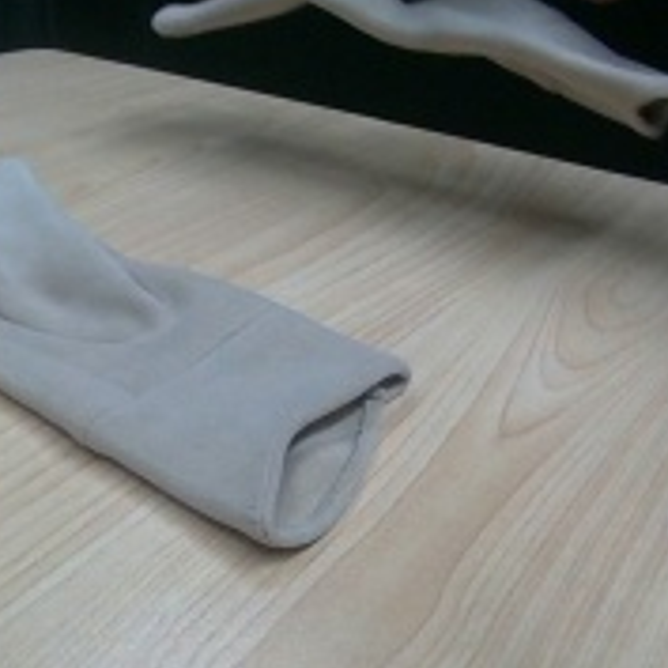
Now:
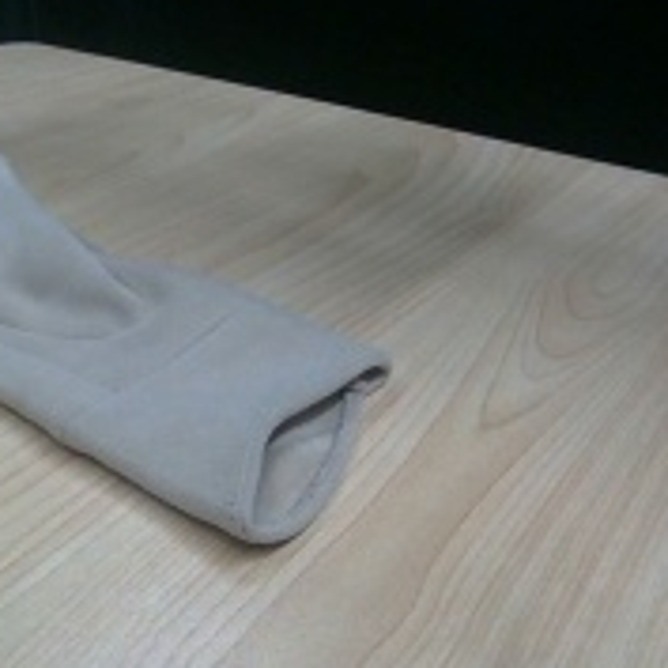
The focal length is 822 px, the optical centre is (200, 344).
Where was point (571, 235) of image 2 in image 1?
[590, 246]
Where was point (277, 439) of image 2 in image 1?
[297, 445]
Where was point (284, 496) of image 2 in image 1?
[305, 501]
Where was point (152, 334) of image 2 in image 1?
[172, 338]
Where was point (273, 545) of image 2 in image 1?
[294, 549]
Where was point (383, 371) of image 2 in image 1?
[402, 379]
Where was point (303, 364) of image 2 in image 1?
[323, 370]
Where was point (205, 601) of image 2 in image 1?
[225, 605]
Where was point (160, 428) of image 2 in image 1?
[180, 432]
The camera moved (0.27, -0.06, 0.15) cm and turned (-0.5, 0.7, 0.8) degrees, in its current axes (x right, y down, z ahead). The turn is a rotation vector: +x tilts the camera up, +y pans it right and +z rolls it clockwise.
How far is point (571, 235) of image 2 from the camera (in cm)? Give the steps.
Match in image 1: (590, 246)
Lens distortion: small
Corrected for the turn = (590, 246) rotated by (0.5, -0.7, -0.8) degrees = (577, 234)
Parallax in x = 577 - 571 = 6 px, too small to triangulate
Estimated depth: about 32.3 cm
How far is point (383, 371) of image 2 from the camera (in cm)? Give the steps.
Match in image 1: (402, 379)
Lens distortion: small
Corrected for the turn = (402, 379) rotated by (0.5, -0.7, -0.8) degrees = (392, 369)
Parallax in x = 392 - 383 = 9 px, too small to triangulate
Estimated depth: about 23.9 cm
